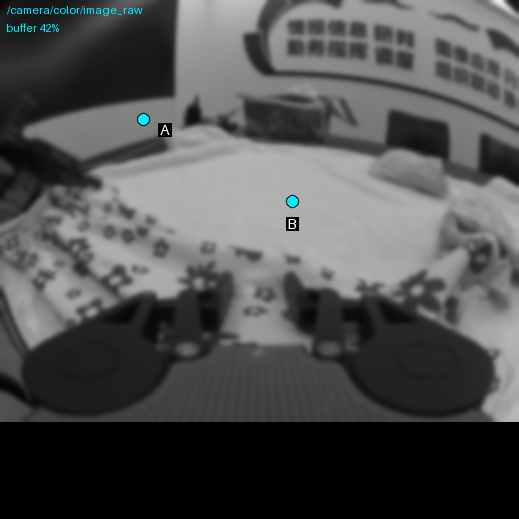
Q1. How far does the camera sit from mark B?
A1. 33.5 cm

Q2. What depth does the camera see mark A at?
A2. 212.9 cm

